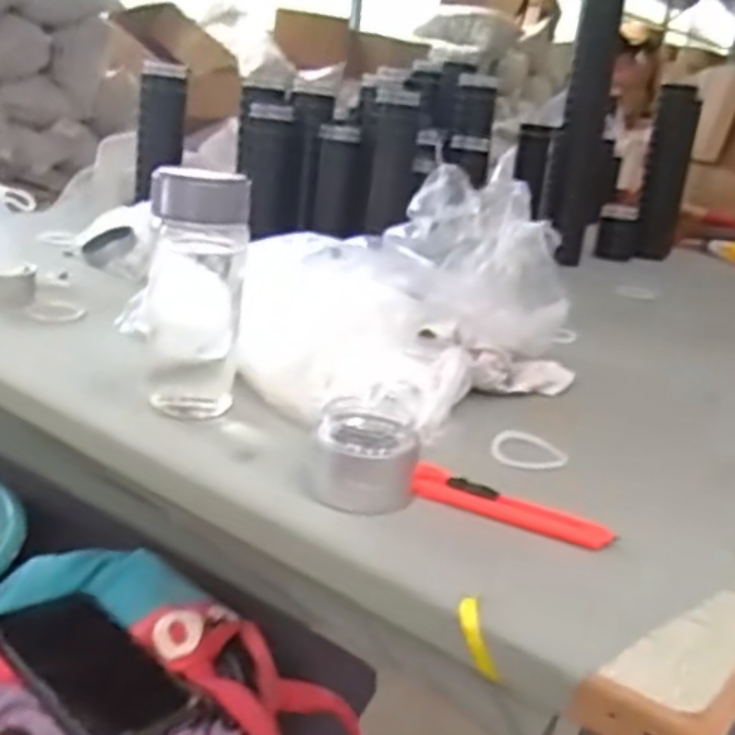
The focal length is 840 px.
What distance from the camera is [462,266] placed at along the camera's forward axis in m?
0.864

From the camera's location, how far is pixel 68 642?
557 millimetres

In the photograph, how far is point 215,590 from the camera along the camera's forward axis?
829 millimetres

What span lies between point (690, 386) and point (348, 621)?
0.423 metres

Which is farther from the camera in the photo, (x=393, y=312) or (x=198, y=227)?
(x=393, y=312)

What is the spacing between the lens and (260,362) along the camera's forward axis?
64.8 centimetres

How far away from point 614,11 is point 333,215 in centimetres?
55.2

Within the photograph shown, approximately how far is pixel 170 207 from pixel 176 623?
28.6cm

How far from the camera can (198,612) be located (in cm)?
58.1

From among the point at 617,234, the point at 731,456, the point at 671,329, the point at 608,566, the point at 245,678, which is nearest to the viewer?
the point at 608,566

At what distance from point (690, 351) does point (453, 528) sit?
0.540 meters

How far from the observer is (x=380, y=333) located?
65.4 centimetres

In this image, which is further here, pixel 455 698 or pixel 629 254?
pixel 629 254

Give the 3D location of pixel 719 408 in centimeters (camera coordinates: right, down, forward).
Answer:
(33.2, 3.9, 79.5)

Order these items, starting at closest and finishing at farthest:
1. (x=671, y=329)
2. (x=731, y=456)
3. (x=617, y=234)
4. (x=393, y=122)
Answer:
(x=731, y=456), (x=671, y=329), (x=393, y=122), (x=617, y=234)

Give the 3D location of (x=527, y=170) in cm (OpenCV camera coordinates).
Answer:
(32.0, -39.6, 169.3)

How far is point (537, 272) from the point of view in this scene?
0.851 meters

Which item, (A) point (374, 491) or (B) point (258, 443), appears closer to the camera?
(A) point (374, 491)

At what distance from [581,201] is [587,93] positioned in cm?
17.6

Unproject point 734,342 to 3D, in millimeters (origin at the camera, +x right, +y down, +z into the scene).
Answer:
(438, -30, 1006)

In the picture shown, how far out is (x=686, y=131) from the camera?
1.551 metres

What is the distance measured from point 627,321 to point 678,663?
2.312 feet

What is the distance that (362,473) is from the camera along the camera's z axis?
52.7 cm
